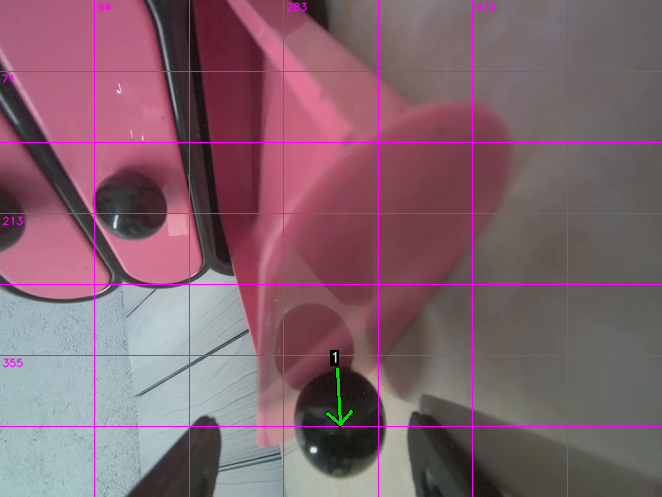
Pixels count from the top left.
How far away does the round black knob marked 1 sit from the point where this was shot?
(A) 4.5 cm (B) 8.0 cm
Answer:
(B)
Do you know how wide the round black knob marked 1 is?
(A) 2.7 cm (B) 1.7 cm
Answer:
(A)
